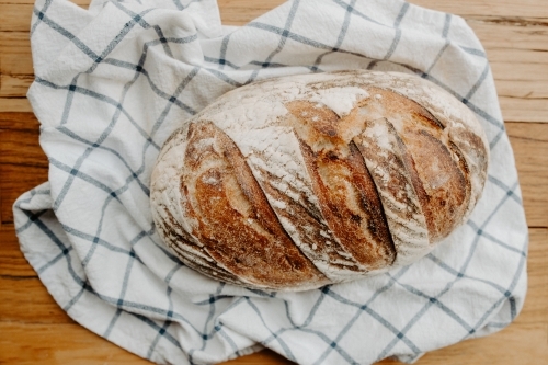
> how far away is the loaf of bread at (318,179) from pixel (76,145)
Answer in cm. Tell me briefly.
Just about 21.4 cm.
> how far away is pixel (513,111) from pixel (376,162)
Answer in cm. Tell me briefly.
Just about 18.6 cm.
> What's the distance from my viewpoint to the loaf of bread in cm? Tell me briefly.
Roughly 60.1 cm from the viewpoint.
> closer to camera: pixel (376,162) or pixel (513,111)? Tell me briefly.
Pixel (376,162), it seems.
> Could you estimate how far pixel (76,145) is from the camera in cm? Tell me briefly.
That's 67.6 cm.
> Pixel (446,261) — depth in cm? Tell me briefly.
Its depth is about 70.0 cm.
